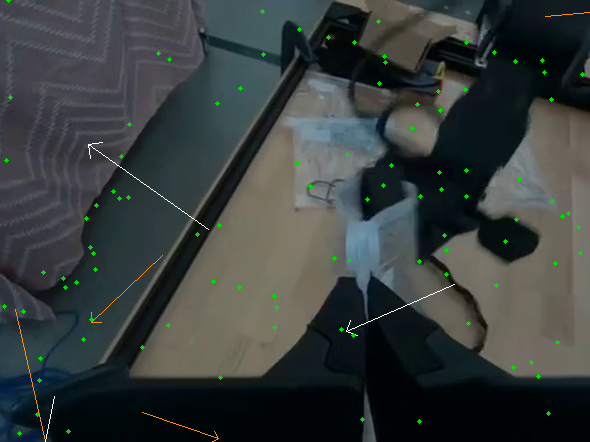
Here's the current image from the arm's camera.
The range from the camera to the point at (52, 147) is 106cm.
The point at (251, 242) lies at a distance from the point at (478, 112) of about 31cm.
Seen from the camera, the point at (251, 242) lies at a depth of 51cm.
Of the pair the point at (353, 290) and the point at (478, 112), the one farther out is the point at (478, 112).
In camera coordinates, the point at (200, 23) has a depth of 150cm.
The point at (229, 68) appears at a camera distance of 179cm.
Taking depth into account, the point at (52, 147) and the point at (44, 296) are 44cm apart.
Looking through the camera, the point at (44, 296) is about 120cm away.
